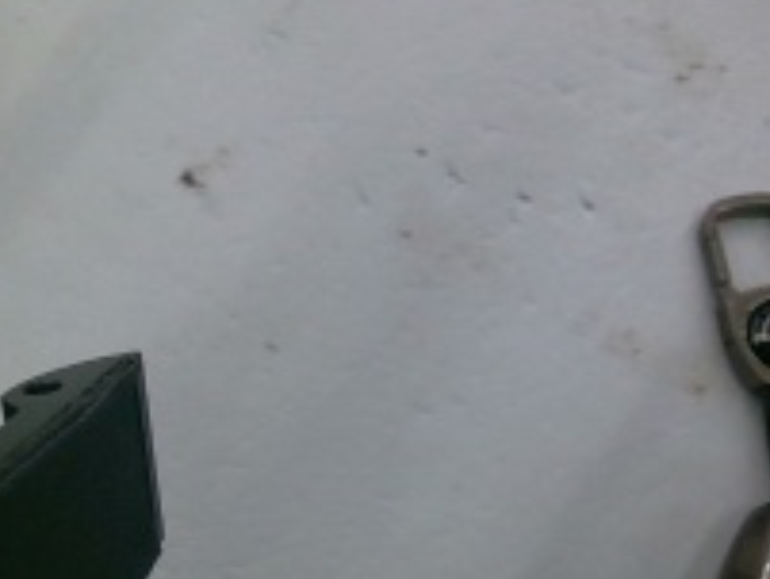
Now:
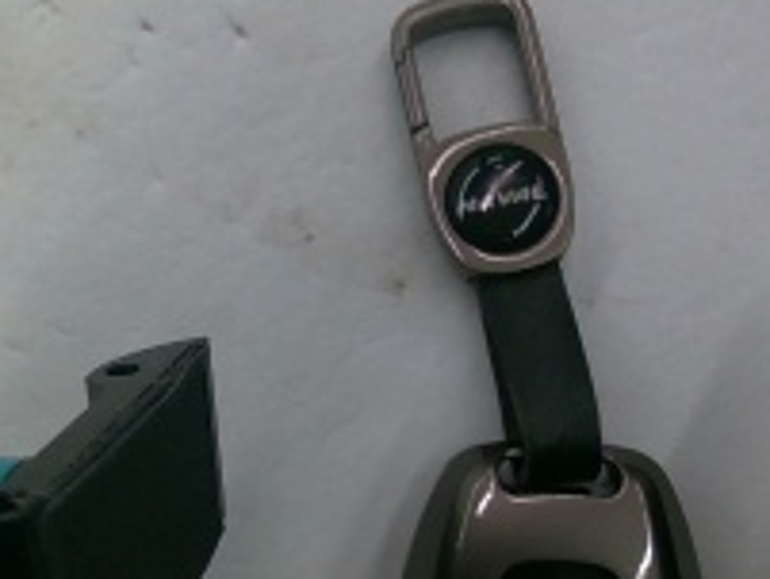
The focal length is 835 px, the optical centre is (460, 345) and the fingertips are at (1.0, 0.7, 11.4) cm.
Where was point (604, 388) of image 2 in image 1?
out of view
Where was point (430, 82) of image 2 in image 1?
[730, 252]
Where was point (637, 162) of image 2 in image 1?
out of view
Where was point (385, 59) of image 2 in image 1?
[690, 233]
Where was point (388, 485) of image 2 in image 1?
[691, 531]
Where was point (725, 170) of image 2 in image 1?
out of view
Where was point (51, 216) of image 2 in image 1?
[453, 321]
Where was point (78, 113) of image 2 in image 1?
[475, 252]
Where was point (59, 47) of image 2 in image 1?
[463, 207]
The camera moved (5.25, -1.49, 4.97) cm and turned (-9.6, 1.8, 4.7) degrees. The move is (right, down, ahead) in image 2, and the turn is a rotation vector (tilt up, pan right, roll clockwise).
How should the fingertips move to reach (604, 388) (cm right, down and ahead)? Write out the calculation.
Match in image 1: out of view, so can't triangulate
Estimated depth ≈ 12.2 cm
Right of the camera = (x - centre x) × depth / focal length = (604 - 460) × 12.2 / 835 = 2.1 cm
Down from the camera = (y - centre y) × depth / focal length = (388 - 345) × 12.2 / 835 = 0.6 cm
From the fingertips = (right, down, depth) - fingertips = (2.1, 0.6, 12.2) - (1.0, 0.7, 11.4) = (1.1, -0.1, 0.8) cm
Between the fingers? maybe
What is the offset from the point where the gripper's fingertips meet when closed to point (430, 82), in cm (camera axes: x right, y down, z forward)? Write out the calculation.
Match in image 1: (730, 252)
Lens distortion: small
With the camera's turn undone = (730, 252) rotated by (9.6, -1.8, -4.7) degrees = (696, 86)
Shift in x = 696 - 430 = 266 px
Pixels from centre = 696 - 460 = 236 px
Depth = (focal length × move right - pixels from centre × move ahead) / shift = (835 × 5.25 - 236 × 4.97) / 266 = (4383.75 - 1172.92) / 266 = 3210.83 / 266 = 12.1 cm
Right of the camera = (x - centre x) × depth / focal length = (430 - 460) × 12.1 / 835 = -0.4 cm
Down from the camera = (y - centre y) × depth / focal length = (82 - 345) × 12.1 / 835 = -3.8 cm
From the fingertips = (right, down, depth) - fingertips = (-0.4, -3.8, 12.1) - (1.0, 0.7, 11.4) = (-1.4, -4.5, 0.7) cm
Between the fingers? no
